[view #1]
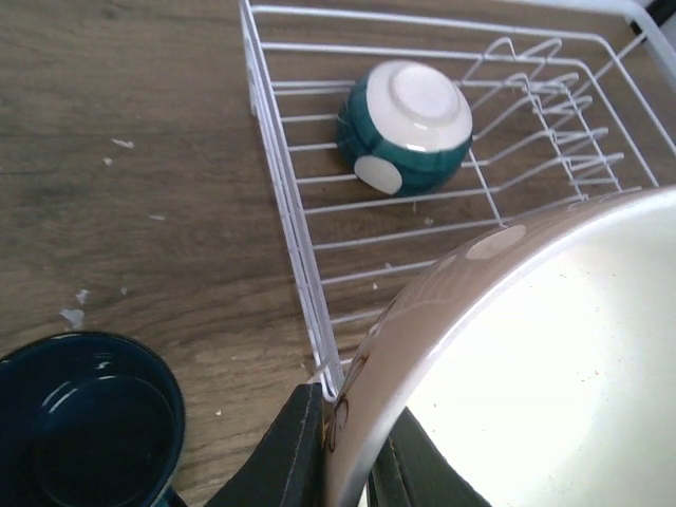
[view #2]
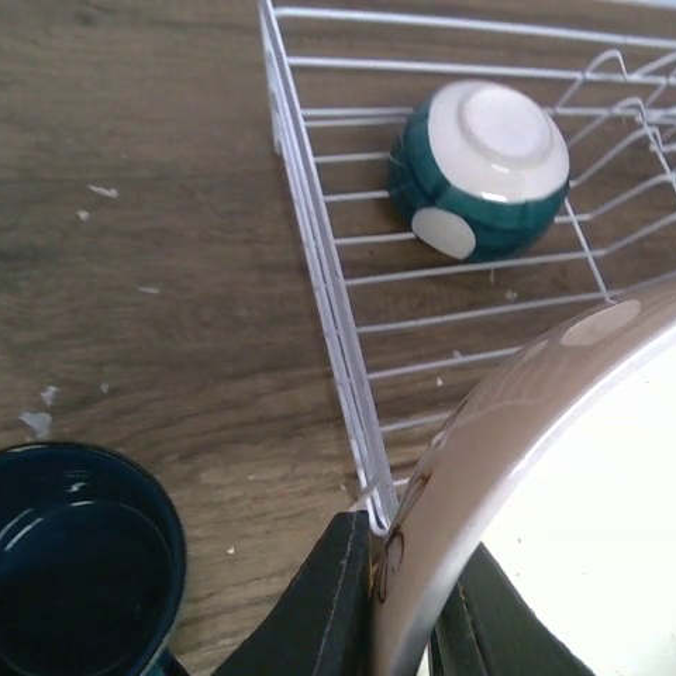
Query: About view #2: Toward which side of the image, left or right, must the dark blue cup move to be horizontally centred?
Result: right
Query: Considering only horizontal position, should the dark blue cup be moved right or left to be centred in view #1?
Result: right
